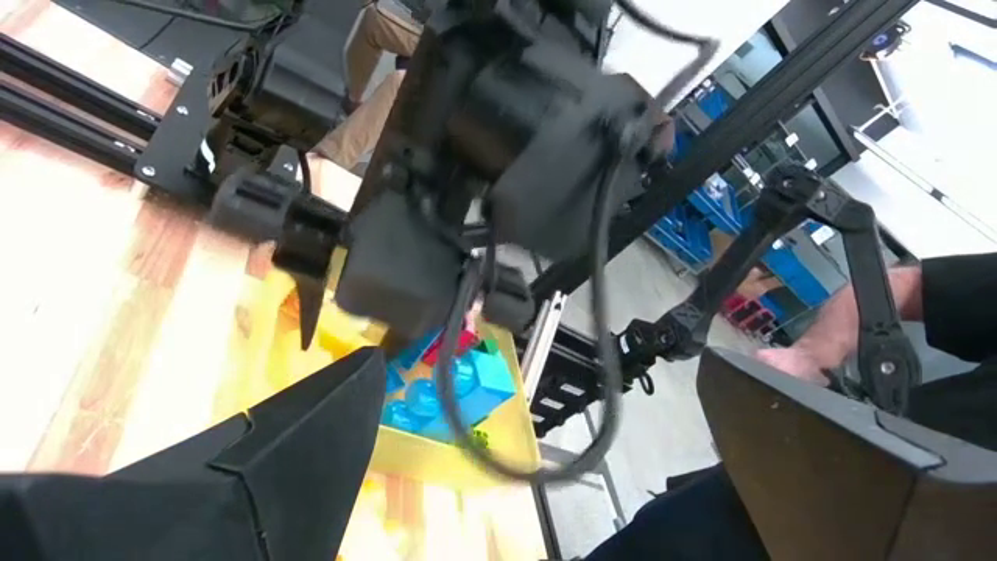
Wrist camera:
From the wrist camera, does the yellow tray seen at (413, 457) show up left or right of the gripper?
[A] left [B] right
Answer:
[A] left
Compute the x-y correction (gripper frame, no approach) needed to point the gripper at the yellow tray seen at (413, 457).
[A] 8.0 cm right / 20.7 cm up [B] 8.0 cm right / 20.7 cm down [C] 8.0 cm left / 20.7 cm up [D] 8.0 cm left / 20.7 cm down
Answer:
[D] 8.0 cm left / 20.7 cm down
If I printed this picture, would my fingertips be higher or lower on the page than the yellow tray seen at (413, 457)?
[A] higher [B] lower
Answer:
[A] higher
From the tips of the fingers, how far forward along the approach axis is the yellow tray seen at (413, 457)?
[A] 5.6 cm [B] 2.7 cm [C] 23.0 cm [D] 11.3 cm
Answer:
[C] 23.0 cm
